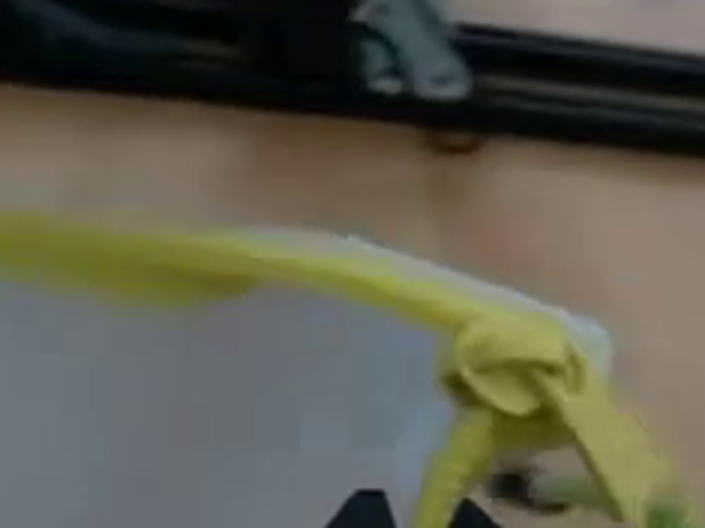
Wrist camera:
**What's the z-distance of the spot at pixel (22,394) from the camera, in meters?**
0.373 meters

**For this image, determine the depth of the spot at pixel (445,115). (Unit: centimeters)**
53.9 centimeters

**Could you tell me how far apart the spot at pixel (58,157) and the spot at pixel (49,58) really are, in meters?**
0.059 meters

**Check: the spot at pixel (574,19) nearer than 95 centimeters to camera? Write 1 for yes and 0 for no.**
1

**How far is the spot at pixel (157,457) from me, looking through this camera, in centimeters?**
36.6 centimeters

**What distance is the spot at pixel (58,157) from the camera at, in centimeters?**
46.9 centimeters

